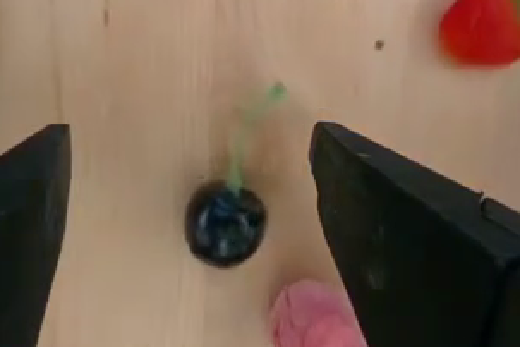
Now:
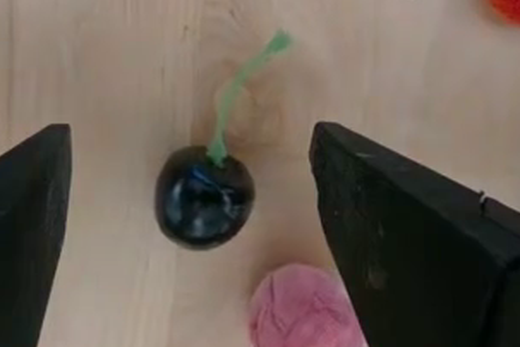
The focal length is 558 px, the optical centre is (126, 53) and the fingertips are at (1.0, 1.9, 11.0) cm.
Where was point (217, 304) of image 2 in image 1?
[242, 315]
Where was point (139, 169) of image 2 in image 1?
[171, 202]
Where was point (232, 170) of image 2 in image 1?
[247, 198]
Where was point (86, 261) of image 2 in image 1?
[130, 281]
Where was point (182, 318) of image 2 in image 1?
[213, 327]
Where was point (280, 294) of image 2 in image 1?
[295, 303]
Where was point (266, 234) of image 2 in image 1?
[280, 255]
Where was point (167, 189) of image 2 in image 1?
[195, 217]
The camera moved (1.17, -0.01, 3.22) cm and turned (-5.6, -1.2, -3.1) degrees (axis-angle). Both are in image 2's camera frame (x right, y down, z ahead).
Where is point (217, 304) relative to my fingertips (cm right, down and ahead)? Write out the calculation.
Match in image 1: (242, 315)
Lens distortion: small
Without the rotation = (242, 315) rotated by (5.6, 1.2, 3.1) degrees = (237, 258)
Parallax in y = 258 − 304 = -46 px
Pixels from centre = 258 − 53 = 205 px
Depth = (focal length × move down − pixels from centre × move ahead) ÷ parallax = (558 × (-0.01) − 205 × 3.22) ÷ (-46) = (-5.58 − 660.1) ÷ (-46) = -665.68 ÷ (-46) = 14.5 cm
Right of the camera = (x − centre x) × depth ÷ focal length = (217 − 126) × 14.5 ÷ 558 = 2.4 cm
Down from the camera = (y − centre y) × depth ÷ focal length = (304 − 53) × 14.5 ÷ 558 = 6.5 cm
From the fingertips = (right, down, depth) − fingertips = (2.4, 6.5, 14.5) − (1.0, 1.9, 11.0) = (1.4, 4.6, 3.5) cm
Between the fingers? no
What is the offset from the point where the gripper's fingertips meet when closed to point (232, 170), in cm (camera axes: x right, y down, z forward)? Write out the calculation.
Match in image 1: (247, 198)
Lens distortion: small
Without the rotation = (247, 198) rotated by (5.6, 1.2, 3.1) degrees = (250, 148)
Parallax in y = 148 − 170 = -22 px
Pixels from centre = 148 − 53 = 95 px
Depth = (focal length × move down − pixels from centre × move ahead) ÷ parallax = (558 × (-0.01) − 95 × 3.22) ÷ (-22) = (-5.58 − 305.9) ÷ (-22) = -311.48 ÷ (-22) = 14.2 cm
Right of the camera = (x − centre x) × depth ÷ focal length = (232 − 126) × 14.2 ÷ 558 = 2.7 cm
Down from the camera = (y − centre y) × depth ÷ focal length = (170 − 53) × 14.2 ÷ 558 = 3.0 cm
From the fingertips = (right, down, depth) − fingertips = (2.7, 3.0, 14.2) − (1.0, 1.9, 11.0) = (1.7, 1.1, 3.2) cm
Between the fingers? no
